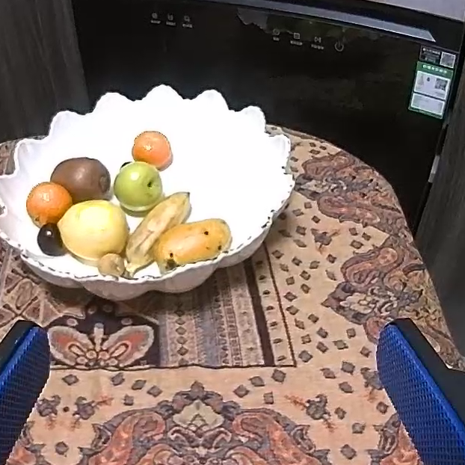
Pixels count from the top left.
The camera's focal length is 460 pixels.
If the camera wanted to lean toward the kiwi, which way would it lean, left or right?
left
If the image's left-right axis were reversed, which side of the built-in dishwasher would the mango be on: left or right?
right
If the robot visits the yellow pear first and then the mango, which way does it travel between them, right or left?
right
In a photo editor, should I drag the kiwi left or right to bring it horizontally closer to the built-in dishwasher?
right
